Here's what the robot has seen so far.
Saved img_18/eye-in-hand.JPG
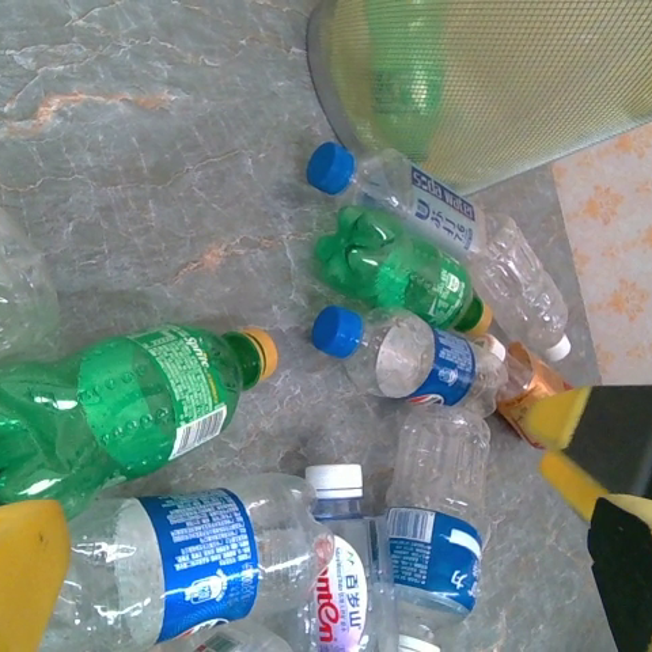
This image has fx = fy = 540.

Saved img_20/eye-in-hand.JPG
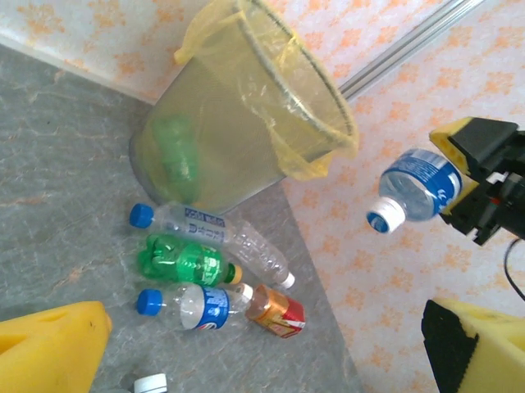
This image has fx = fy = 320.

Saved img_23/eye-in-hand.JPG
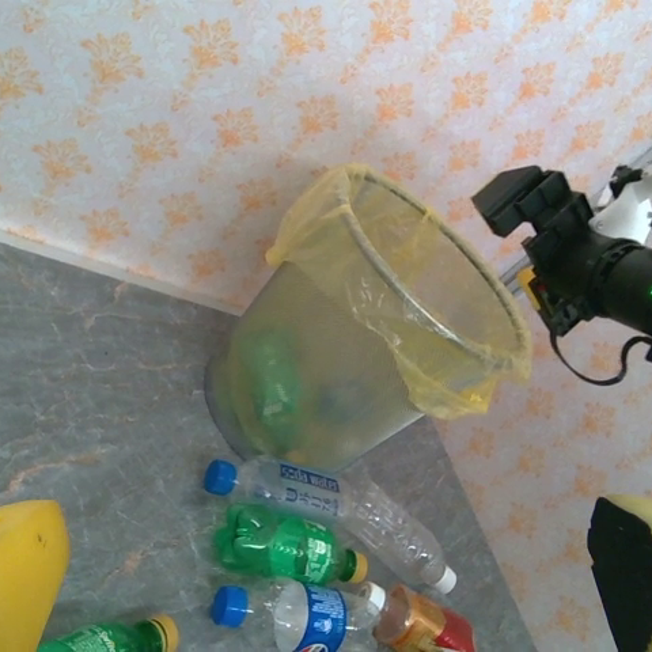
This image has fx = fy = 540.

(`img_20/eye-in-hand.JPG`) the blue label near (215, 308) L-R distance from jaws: 6 cm left.
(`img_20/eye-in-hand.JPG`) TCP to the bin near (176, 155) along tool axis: 37 cm.
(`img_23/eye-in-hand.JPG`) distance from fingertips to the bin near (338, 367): 40 cm.
